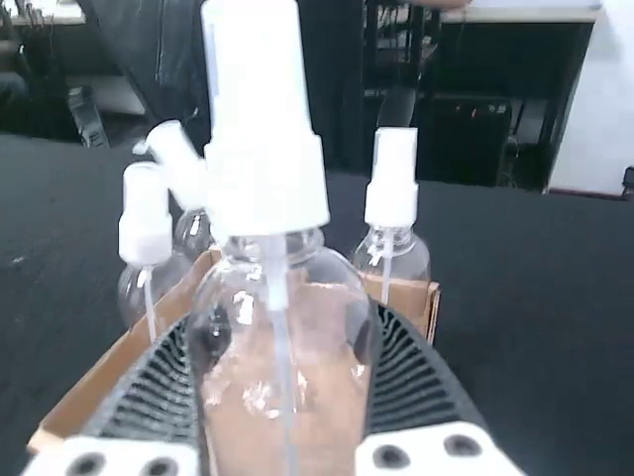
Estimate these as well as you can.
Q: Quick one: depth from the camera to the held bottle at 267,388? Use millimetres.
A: The camera is 98 millimetres from the held bottle at 267,388.
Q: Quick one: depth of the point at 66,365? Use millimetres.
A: The camera is 276 millimetres from the point at 66,365.
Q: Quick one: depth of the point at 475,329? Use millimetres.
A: The camera is 284 millimetres from the point at 475,329.
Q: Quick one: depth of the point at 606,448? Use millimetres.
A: The camera is 221 millimetres from the point at 606,448.
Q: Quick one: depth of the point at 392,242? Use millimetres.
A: The camera is 202 millimetres from the point at 392,242.
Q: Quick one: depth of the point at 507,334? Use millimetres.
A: The camera is 279 millimetres from the point at 507,334.
